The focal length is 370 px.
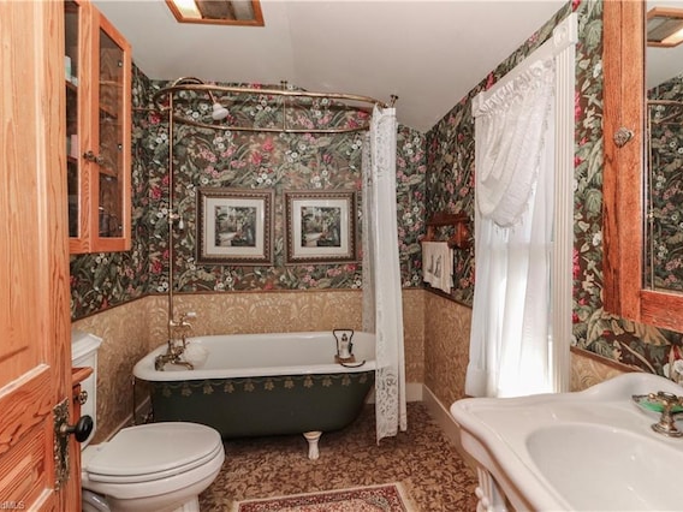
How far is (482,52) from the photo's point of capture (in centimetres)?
190

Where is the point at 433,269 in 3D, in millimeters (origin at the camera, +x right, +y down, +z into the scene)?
(700, 105, 2802)

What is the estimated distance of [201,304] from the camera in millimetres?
3018

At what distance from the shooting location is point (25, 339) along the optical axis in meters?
0.74

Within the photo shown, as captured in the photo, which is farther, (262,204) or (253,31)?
(262,204)

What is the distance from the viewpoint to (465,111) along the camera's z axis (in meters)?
2.33

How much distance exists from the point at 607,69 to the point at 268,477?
245 cm

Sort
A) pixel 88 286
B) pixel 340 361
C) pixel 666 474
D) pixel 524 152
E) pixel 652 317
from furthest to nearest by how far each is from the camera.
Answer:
pixel 340 361, pixel 88 286, pixel 524 152, pixel 652 317, pixel 666 474

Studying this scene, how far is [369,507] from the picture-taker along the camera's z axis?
1.88 meters

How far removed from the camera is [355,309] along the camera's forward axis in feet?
10.3

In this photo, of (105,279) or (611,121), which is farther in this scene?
(105,279)

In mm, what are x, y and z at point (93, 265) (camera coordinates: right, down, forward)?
(-1427, 52, 2227)

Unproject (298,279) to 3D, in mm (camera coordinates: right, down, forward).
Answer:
(-347, 194, 3105)

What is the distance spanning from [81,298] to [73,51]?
4.33 ft

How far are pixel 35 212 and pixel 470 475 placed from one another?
234 centimetres

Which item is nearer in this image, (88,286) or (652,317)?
(652,317)

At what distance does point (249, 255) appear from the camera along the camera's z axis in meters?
3.05

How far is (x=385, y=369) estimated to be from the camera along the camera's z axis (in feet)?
7.38

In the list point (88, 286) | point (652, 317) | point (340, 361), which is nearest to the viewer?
point (652, 317)

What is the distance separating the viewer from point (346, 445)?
2.45 m

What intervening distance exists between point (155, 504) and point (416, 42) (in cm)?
246

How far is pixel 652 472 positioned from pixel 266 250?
104 inches

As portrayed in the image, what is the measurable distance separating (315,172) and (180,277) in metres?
1.36
